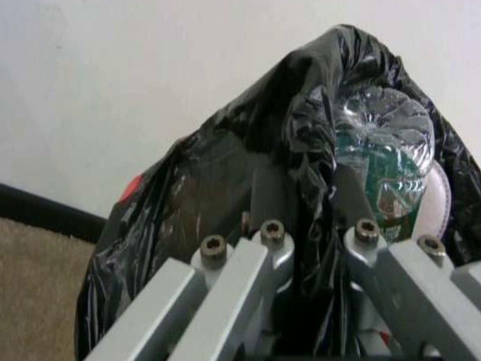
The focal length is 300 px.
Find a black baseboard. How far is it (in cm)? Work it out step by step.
Position in the image: (5, 202)
Endpoints: (35, 226), (44, 198)
Apparent size = √((44 − 35)² + (226 − 198)²) = 29 px
Real size ≈ 4.6 cm
Depth = focal length × real size ÷ apparent size = 300 × 4.6 ÷ 29 = 47.6 cm
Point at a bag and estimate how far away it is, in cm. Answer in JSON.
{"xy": [189, 197], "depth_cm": 13.7}
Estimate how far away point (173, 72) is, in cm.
39.4
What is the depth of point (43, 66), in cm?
36.3
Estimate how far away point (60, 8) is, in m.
0.332
